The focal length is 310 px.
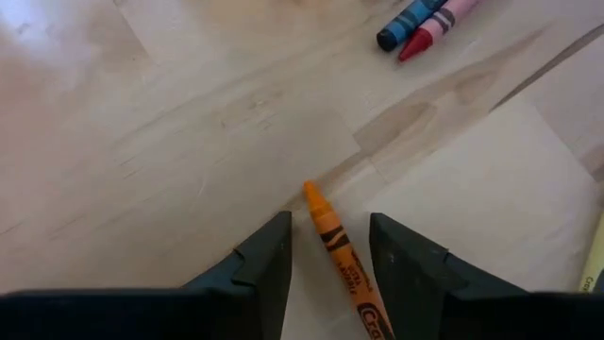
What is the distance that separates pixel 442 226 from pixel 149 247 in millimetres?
106

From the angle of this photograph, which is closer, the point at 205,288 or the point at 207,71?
the point at 205,288

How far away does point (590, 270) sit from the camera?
0.10 meters

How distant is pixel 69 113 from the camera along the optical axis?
116 mm

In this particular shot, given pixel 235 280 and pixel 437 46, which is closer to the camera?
pixel 235 280

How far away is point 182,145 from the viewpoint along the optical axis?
4.48 inches

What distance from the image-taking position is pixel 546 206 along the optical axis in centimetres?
11.0

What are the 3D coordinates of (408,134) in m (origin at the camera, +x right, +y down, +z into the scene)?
(0.038, -0.014, 0.114)

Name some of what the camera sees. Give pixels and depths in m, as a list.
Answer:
- orange crayon [339,260]: 0.102 m

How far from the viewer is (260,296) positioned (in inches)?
2.33

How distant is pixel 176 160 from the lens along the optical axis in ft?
0.37

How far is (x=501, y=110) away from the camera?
0.11m

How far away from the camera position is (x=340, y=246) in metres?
0.10

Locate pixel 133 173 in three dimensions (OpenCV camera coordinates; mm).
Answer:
(-64, 0, 113)

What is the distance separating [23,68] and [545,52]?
0.666 feet

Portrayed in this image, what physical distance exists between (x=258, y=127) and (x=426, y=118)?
0.207 feet

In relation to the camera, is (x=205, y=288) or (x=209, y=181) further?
(x=209, y=181)

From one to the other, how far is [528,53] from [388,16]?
0.06 metres
